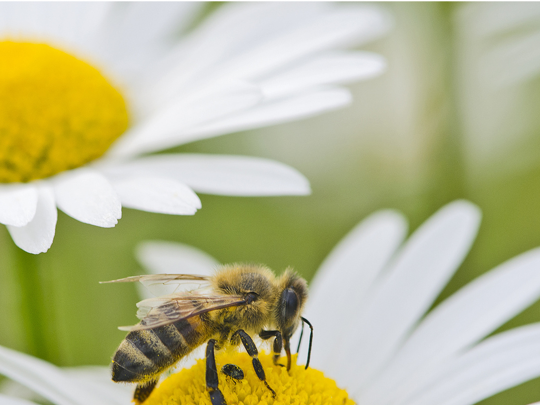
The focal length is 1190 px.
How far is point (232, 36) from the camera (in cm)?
9.6
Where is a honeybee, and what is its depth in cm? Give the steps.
Pixel: (211, 324)
Endpoints: (113, 357), (306, 291)
Span in pixels = √((306 - 113)² + (357 - 291)²) = 204 px
True span ≈ 1.3 cm
Depth = focal length · true span / span in pixels = 1190 · 1.3 / 204 = 7.6 cm
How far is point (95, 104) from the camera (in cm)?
8.9
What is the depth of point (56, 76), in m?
0.09
